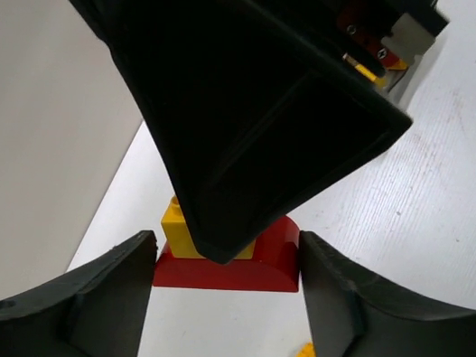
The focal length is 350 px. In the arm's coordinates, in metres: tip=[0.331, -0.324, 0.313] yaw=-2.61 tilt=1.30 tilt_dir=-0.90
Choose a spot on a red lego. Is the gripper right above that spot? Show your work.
Red lego: pixel (271, 271)
Going straight down, the gripper lands at: (225, 238)
Offset right in the image ≈ 0.020 m
Offset up in the image ≈ -0.017 m
Image right, in the arm's axes = (cos(yaw), sin(yaw)) = (cos(-2.61), sin(-2.61)) = (-0.862, -0.507)
Image up, in the arm's axes = (-sin(yaw), cos(yaw)) = (0.507, -0.862)
Move = offset right · image right + offset up · image up = 0.020 · (-0.862, -0.507) + (-0.017) · (0.507, -0.862) = (-0.026, 0.005) m
New position = tip + move = (0.331, -0.324) + (-0.026, 0.005) = (0.305, -0.319) m
Distance to move = √((-0.026)² + 0.005²) = 0.026 m
Lined up (within 0.02 m)? 0.026 ≥ 0.02, so no
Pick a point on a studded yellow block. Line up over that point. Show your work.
Studded yellow block: pixel (173, 222)
Going straight down, the gripper lands at: (225, 238)
Offset right in the image ≈ -0.002 m
Offset up in the image ≈ -0.003 m
Image right, in the arm's axes = (cos(yaw), sin(yaw)) = (cos(-2.61), sin(-2.61)) = (-0.862, -0.507)
Image up, in the arm's axes = (-sin(yaw), cos(yaw)) = (0.507, -0.862)
Move = offset right · image right + offset up · image up = -0.002 · (-0.862, -0.507) + (-0.003) · (0.507, -0.862) = (0.000, 0.004) m
New position = tip + move = (0.331, -0.324) + (0.000, 0.004) = (0.331, -0.320) m
Distance to move = √(0.000² + 0.004²) = 0.004 m
Already lined up (within 0.02 m)? 0.004 < 0.02, so yes
